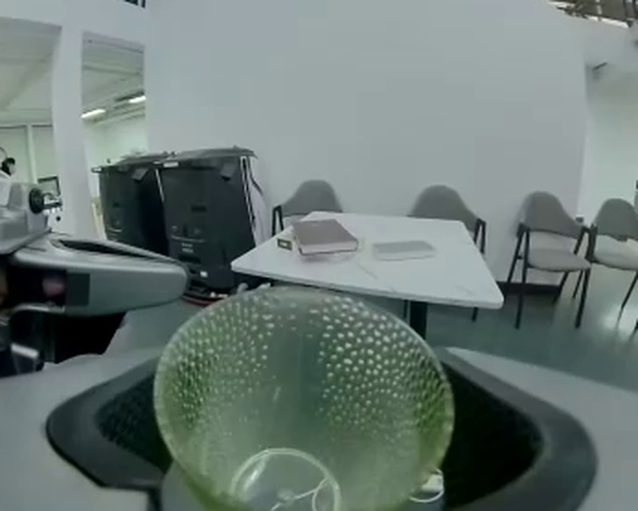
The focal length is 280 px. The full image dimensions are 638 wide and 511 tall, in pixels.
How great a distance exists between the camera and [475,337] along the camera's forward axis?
5.185 ft

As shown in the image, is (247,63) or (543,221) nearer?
(543,221)

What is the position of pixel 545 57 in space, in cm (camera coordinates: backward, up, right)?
(-130.8, 128.0, 157.1)

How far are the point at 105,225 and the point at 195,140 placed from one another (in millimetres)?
1143

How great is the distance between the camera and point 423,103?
5.567 feet

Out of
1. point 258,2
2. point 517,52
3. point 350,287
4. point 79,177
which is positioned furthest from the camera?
point 79,177

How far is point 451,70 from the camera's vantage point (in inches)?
61.20

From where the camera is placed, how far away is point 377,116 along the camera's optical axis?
1.827m

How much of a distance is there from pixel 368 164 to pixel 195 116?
169.6 centimetres

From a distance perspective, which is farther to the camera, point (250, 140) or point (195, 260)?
point (250, 140)

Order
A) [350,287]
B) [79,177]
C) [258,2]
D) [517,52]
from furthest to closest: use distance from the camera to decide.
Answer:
[79,177], [258,2], [517,52], [350,287]

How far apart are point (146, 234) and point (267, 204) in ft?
3.446

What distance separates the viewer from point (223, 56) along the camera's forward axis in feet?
6.536

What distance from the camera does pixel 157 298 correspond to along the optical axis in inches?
6.14

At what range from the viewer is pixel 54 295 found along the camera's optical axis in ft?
0.382

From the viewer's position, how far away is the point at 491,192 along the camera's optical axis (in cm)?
175.9

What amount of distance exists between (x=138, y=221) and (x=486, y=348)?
2.587 meters

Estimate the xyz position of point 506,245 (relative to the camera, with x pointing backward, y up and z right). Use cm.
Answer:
(-184.6, 4.5, 137.7)

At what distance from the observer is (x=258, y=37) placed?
1851 millimetres

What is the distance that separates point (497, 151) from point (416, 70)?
0.794 metres

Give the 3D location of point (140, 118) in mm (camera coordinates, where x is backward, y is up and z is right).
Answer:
(-5165, 3055, -4092)

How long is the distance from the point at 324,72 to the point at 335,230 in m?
1.608

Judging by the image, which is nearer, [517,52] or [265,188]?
[517,52]
